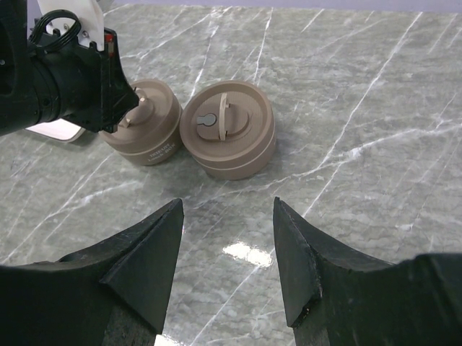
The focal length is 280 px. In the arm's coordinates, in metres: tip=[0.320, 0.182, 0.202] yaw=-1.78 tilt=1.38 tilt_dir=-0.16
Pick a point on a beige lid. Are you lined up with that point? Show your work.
Beige lid: at (227, 124)
Going straight down, the gripper lands at: (276, 269)
Offset right in the picture ≈ -0.041 m
Offset up in the picture ≈ 0.156 m
Picture right, in the arm's axes = (cos(yaw), sin(yaw)) = (cos(-1.78), sin(-1.78)) = (-0.208, -0.978)
Picture up, in the arm's axes = (-sin(yaw), cos(yaw)) = (0.978, -0.208)
Move = offset right × picture right + offset up × picture up = -0.041 × (-0.208, -0.978) + 0.156 × (0.978, -0.208) = (0.161, 0.008) m
New position = tip + move = (0.320, 0.182) + (0.161, 0.008) = (0.481, 0.190) m
Distance to move = √(0.161² + 0.008²) = 0.161 m
Lined up (within 0.02 m)? 0.161 ≥ 0.02, so no
